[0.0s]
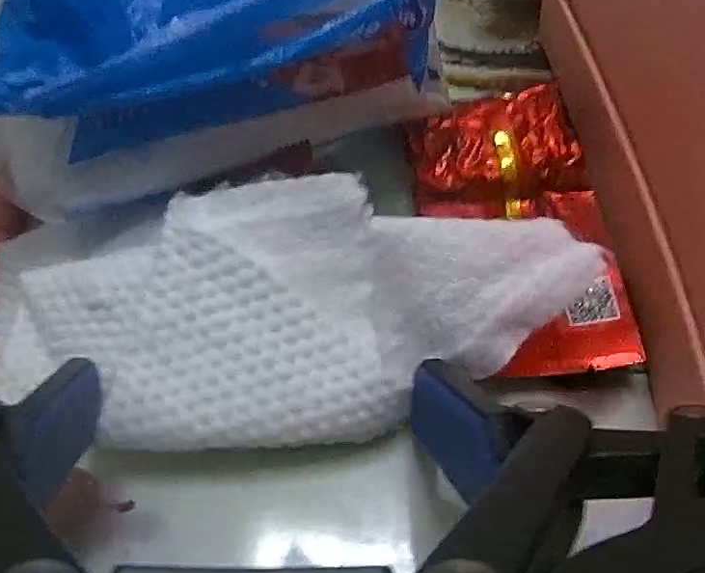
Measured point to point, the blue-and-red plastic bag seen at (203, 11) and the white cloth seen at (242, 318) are 78 mm apart.
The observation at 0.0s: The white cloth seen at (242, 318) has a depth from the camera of 149 mm.
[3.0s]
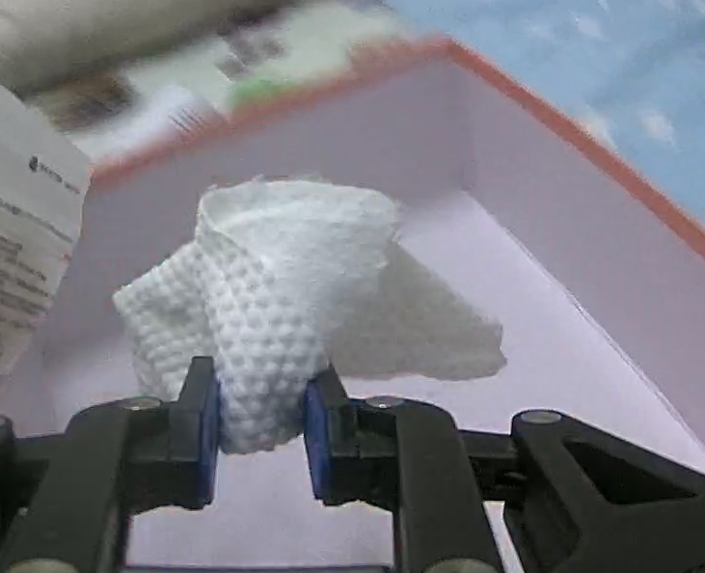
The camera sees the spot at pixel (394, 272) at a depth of 151 mm.
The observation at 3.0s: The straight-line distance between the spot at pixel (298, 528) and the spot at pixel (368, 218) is 241 mm.
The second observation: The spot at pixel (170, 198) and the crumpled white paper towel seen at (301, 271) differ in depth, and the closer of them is the crumpled white paper towel seen at (301, 271).
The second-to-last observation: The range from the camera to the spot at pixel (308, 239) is 146 mm.
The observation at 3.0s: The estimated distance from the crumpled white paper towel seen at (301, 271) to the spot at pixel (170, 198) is 282 mm.
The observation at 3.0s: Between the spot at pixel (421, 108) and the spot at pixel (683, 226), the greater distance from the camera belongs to the spot at pixel (421, 108).
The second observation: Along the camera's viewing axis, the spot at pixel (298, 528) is 341 mm out.
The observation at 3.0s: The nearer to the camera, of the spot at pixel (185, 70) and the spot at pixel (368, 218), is the spot at pixel (368, 218).
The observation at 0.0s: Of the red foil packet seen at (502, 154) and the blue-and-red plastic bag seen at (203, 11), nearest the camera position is the blue-and-red plastic bag.
